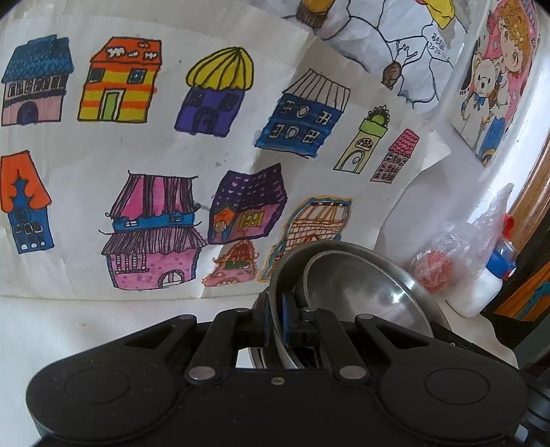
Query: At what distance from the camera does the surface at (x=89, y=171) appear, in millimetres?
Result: About 118 millimetres from the camera.
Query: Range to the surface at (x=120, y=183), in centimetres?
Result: The depth is 13.3 centimetres.
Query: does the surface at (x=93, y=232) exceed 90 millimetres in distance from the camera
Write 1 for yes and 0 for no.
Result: 1
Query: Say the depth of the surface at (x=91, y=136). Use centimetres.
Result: Roughly 10.7 centimetres from the viewpoint.
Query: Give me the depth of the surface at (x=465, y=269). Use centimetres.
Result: The depth is 31.5 centimetres.
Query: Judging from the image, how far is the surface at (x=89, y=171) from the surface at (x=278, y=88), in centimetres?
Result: About 12.3 centimetres, straight-line.
